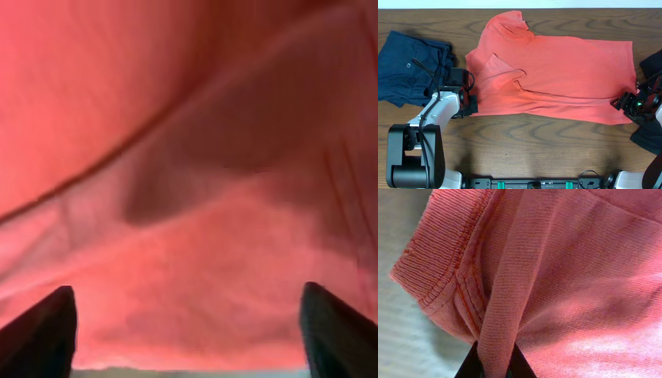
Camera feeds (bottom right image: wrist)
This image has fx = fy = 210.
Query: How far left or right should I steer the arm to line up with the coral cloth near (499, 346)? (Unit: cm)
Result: 0.3 cm right.
